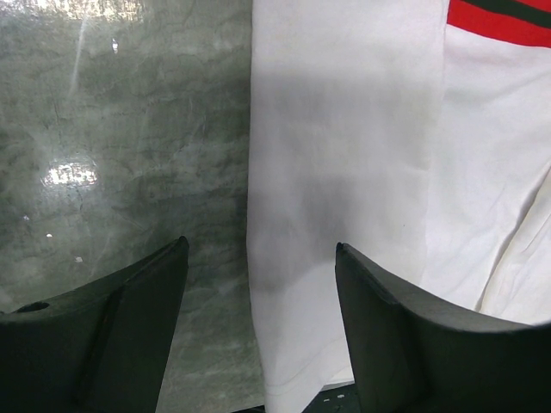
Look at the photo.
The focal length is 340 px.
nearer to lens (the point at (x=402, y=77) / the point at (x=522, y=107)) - the point at (x=402, y=77)
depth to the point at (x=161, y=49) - 0.127 m
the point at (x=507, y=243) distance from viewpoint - 0.227 m
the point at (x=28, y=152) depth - 0.126 m
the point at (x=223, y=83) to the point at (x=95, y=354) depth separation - 0.064 m
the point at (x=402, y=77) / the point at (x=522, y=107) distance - 0.084 m
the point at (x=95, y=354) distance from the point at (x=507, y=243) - 0.251 m
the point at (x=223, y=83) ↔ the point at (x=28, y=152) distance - 0.079 m
